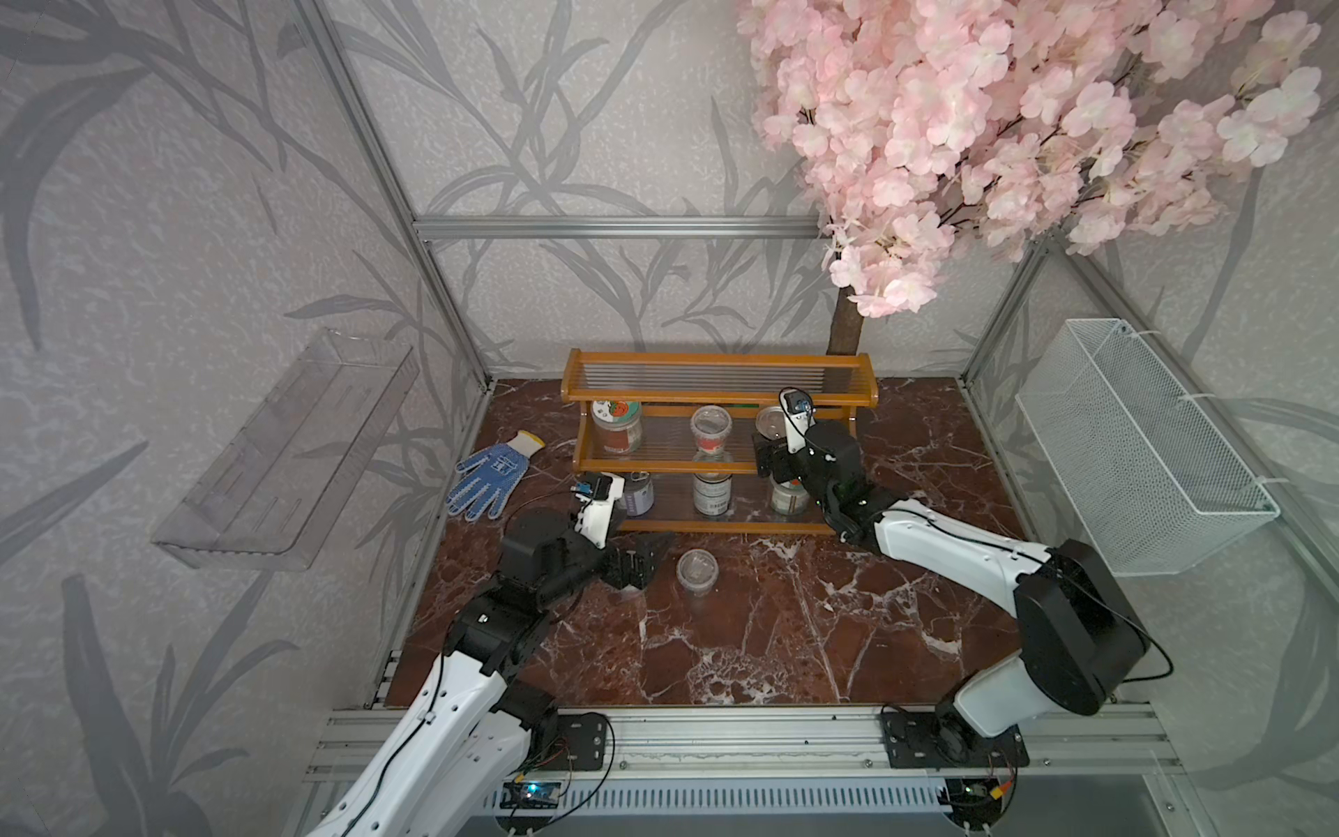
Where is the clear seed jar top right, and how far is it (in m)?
(698, 570), 0.865 m
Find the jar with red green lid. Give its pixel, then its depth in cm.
(618, 423), 84.3 cm
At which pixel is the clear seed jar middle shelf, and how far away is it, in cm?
(710, 424), 86.8 cm
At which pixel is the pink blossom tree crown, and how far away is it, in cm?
(897, 171), 51.6 cm
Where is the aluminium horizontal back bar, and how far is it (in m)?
(434, 228), 0.950 m
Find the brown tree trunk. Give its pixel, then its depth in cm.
(846, 330), 90.3 cm
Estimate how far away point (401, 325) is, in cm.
96.7
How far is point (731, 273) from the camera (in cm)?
107.1
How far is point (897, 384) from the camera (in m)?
1.230
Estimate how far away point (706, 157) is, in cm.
89.6
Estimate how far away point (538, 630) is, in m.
0.551
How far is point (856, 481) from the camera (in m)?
0.678
